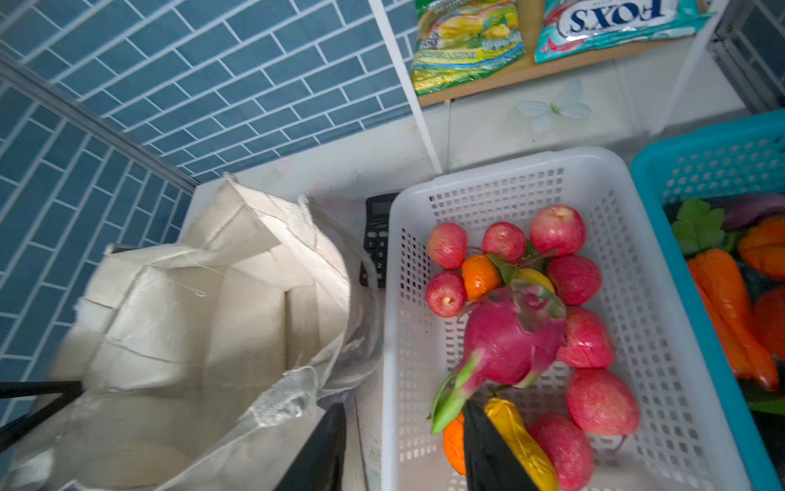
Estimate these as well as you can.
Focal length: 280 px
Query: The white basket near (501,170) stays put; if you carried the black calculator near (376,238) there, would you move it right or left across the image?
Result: Right
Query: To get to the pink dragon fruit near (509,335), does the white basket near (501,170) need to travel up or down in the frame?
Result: Down
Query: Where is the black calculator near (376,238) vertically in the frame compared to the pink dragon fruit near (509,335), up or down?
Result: Up
